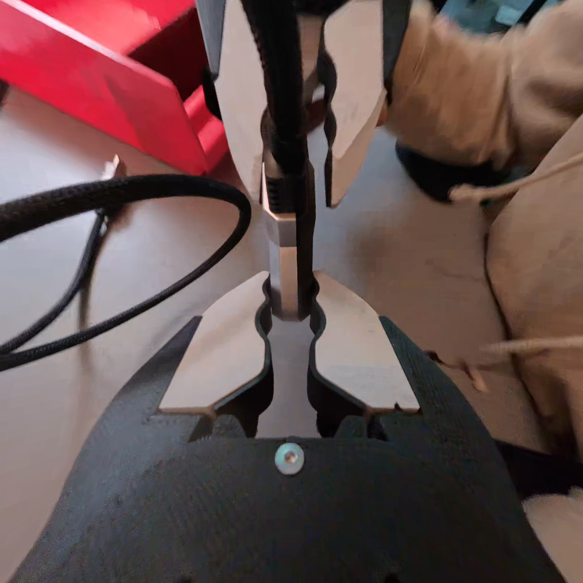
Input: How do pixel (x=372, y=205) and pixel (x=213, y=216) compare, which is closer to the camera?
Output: pixel (x=213, y=216)
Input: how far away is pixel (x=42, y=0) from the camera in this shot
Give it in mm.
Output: 281
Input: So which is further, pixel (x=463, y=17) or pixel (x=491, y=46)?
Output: pixel (x=463, y=17)
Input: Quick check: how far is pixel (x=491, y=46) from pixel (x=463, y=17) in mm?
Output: 2992
